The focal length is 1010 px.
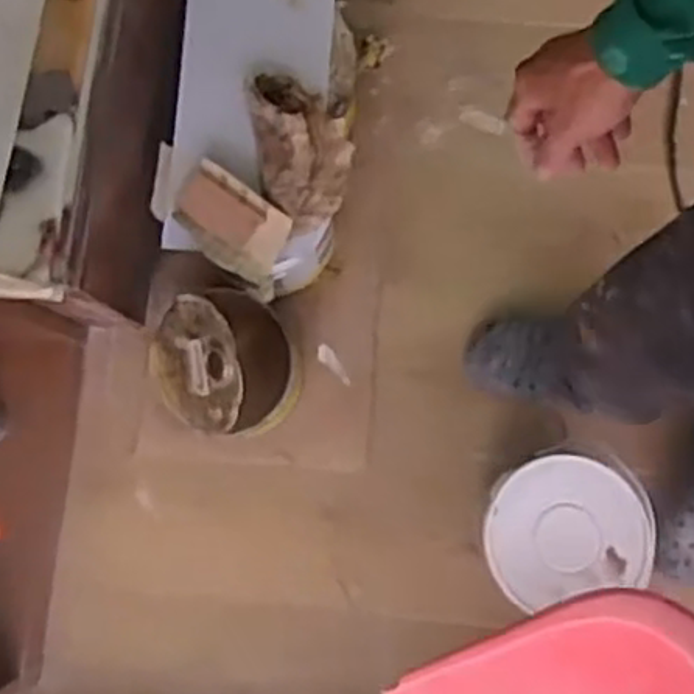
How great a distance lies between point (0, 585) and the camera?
1.31 metres

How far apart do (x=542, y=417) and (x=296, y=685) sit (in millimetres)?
457

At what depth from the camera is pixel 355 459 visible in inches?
53.04

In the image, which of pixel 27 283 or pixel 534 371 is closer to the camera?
pixel 27 283

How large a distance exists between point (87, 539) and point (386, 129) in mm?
664

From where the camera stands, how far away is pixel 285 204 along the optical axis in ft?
3.71

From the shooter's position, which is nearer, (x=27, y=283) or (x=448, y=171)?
(x=27, y=283)

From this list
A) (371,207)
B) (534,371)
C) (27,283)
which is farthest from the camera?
(371,207)

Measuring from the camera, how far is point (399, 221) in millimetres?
1392

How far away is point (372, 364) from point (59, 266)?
51.4cm

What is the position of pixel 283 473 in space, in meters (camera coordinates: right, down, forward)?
(-0.082, 0.158, 1.336)

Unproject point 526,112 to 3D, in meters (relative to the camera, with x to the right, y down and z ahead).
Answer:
(0.114, -0.149, 0.631)

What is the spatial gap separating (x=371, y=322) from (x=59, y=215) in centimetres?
53.0

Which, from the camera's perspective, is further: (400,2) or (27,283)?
(400,2)

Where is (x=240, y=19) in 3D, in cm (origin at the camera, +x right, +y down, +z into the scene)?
(-12.8, -39.4, 117.6)

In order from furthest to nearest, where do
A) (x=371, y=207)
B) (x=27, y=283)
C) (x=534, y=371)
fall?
(x=371, y=207) → (x=534, y=371) → (x=27, y=283)

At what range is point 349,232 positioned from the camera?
1.38 metres

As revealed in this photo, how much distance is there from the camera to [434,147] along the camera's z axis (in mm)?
1391

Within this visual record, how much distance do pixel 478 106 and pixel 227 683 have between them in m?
0.82

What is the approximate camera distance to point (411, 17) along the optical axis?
1.41 m

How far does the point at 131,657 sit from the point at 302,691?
0.22 meters

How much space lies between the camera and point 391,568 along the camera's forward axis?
133.0cm

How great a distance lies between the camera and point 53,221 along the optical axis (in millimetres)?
942
